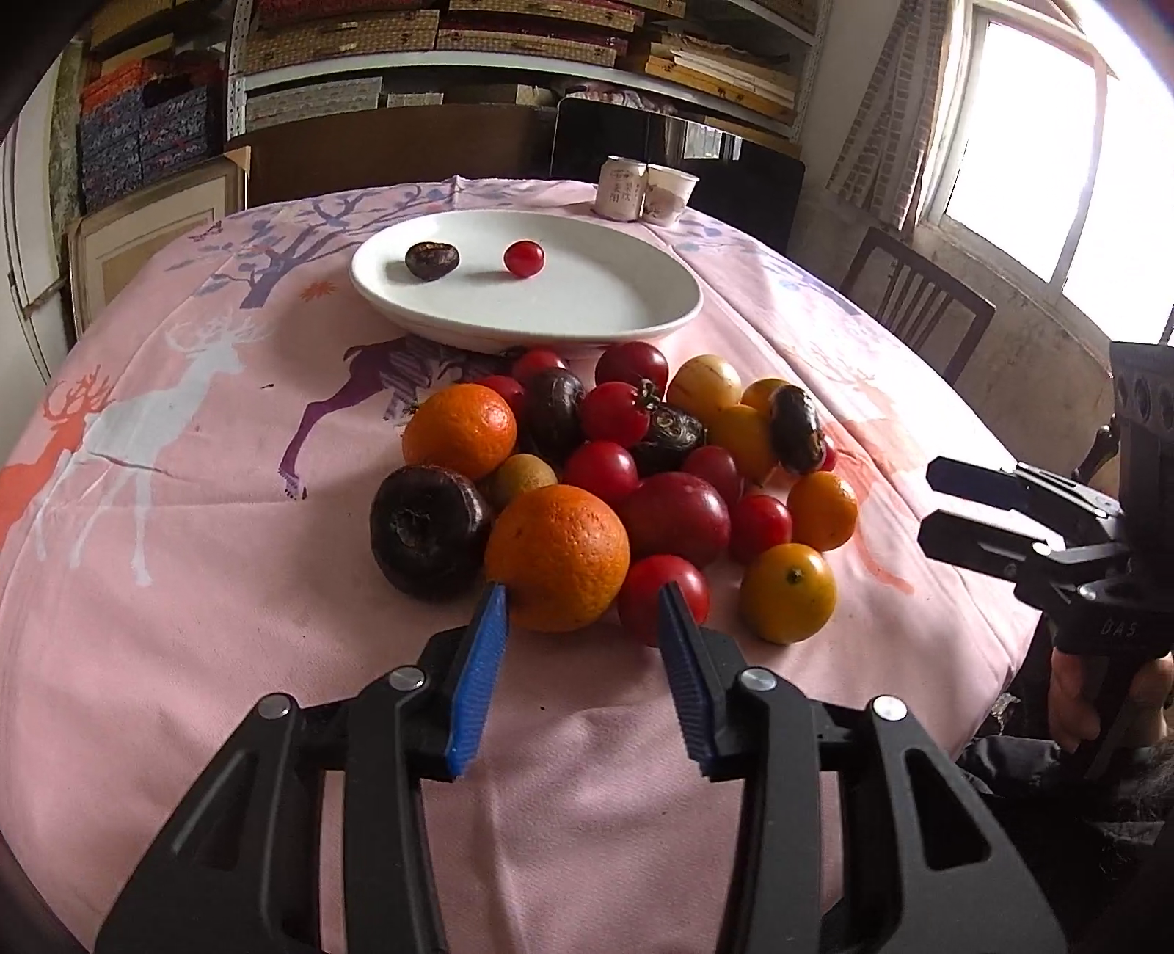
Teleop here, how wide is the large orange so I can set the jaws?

Looks like 4.1 centimeters.

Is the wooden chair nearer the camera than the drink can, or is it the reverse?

The drink can is in front.

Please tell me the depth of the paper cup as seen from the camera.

Depth: 52.1 centimeters.

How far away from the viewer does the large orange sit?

I'd say 12.2 centimeters.

